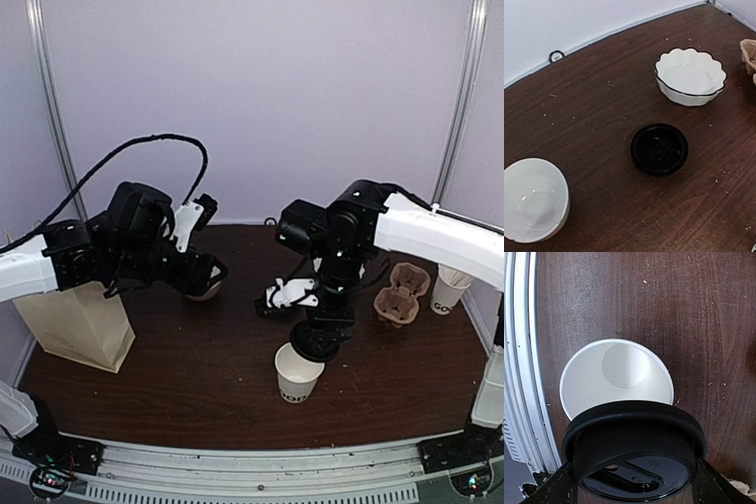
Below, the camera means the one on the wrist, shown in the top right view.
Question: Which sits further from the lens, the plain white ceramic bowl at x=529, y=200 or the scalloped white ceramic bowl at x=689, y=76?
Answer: scalloped white ceramic bowl

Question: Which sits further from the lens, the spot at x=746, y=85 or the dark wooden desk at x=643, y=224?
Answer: spot at x=746, y=85

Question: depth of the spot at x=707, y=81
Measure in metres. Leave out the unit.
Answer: 0.475

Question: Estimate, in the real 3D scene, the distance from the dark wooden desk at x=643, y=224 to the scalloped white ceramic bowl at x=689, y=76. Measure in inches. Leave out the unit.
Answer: 12.1

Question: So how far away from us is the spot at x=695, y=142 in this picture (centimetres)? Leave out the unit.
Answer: 40.4

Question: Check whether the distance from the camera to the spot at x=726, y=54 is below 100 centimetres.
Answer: Yes.

